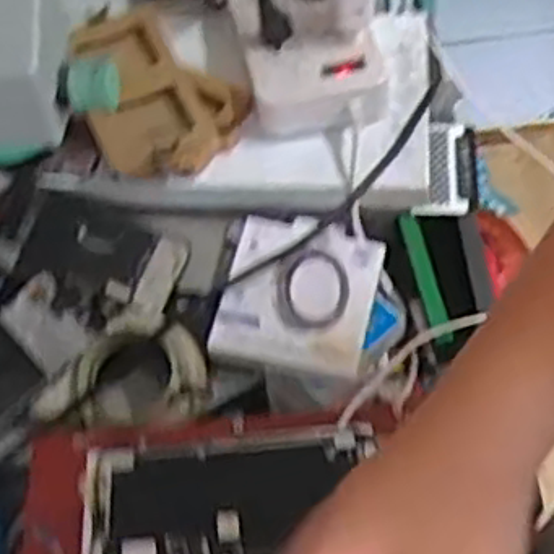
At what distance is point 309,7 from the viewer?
29.28 inches

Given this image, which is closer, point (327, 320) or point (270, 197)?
point (327, 320)

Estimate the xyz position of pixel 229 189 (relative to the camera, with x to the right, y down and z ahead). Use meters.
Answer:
(-0.035, -0.066, 0.712)

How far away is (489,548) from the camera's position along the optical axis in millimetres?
296

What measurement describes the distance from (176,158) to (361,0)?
176 millimetres

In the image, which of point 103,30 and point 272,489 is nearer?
point 272,489

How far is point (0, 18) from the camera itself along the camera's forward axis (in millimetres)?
557

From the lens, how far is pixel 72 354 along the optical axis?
659 mm

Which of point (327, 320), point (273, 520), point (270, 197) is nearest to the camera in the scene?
point (273, 520)

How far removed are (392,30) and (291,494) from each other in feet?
1.45

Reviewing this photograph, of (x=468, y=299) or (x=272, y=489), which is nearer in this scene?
(x=272, y=489)

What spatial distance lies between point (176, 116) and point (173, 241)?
0.306 feet

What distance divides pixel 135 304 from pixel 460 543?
413mm

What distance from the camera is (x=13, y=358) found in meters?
0.67

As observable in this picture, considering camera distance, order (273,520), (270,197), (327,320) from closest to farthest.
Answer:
(273,520) < (327,320) < (270,197)

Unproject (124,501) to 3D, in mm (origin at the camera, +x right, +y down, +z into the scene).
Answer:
(-81, 119, 499)

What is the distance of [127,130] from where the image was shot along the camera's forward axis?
27.31 inches

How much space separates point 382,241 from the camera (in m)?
0.68

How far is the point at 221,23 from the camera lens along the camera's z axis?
0.80 metres

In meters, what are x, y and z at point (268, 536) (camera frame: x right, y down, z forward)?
(-0.004, 0.135, 0.485)

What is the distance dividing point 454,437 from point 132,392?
36.8 cm

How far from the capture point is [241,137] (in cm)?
71.6

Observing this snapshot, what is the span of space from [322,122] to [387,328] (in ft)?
0.55
